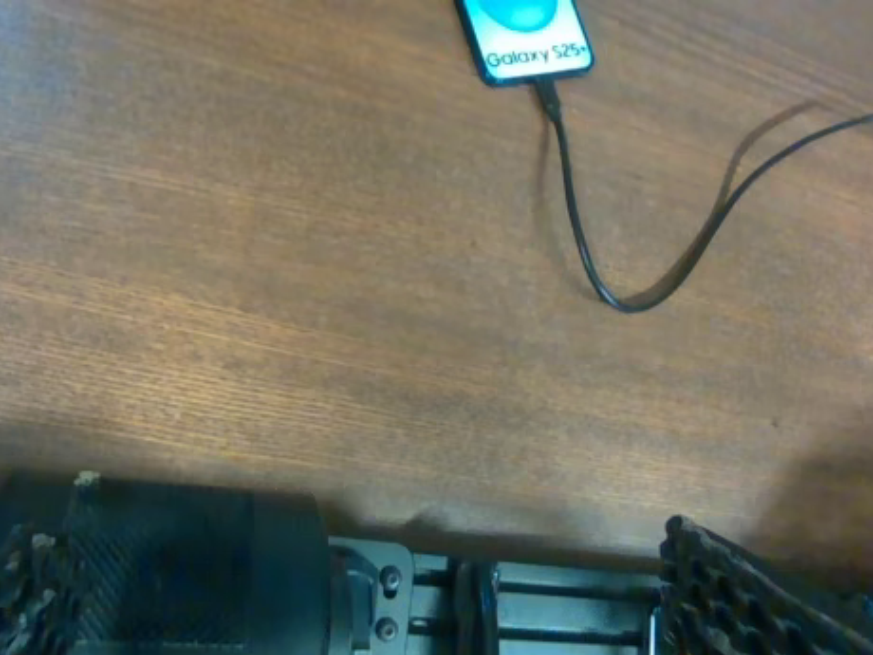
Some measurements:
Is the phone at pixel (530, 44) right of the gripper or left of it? From the hand's current position, the phone at pixel (530, 44) is to the right.
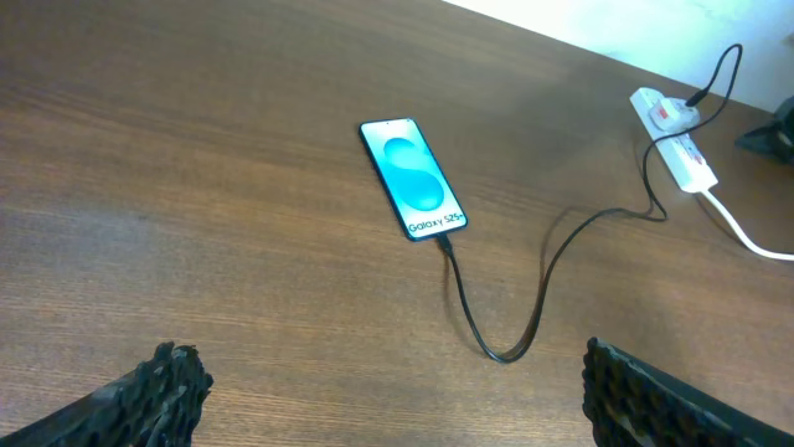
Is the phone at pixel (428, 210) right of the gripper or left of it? From the hand's current position, the phone at pixel (428, 210) is to the right.
